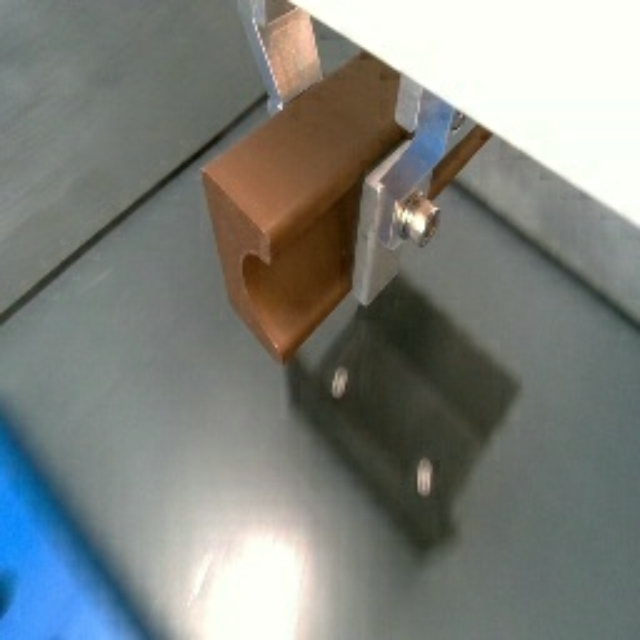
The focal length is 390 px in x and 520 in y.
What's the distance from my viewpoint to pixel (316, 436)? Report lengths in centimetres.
approx. 28.2 centimetres
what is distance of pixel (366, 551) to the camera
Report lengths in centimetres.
approx. 25.3 centimetres
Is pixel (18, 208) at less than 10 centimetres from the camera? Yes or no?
no
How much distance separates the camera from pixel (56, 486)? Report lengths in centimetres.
approx. 26.8 centimetres
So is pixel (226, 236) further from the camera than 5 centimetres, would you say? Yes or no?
yes
